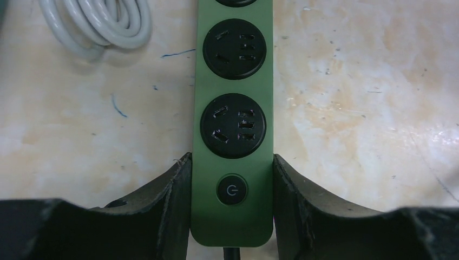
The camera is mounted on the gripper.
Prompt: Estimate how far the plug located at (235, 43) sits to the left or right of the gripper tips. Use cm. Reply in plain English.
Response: The horizontal offset in the image from the tool tip to the plug located at (235, 43) is 0.1 cm to the right.

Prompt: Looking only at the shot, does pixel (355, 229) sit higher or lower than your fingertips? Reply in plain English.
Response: In the shot, pixel (355, 229) appears lower than the fingertips.

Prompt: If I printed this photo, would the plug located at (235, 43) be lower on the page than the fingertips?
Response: No.

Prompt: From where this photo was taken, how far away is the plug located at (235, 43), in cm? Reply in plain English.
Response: In this image, the depth of the plug located at (235, 43) is roughly 13.2 cm.

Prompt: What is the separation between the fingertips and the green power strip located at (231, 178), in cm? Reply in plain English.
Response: The green power strip located at (231, 178) sits 2.6 cm from the gripper's fingertips.

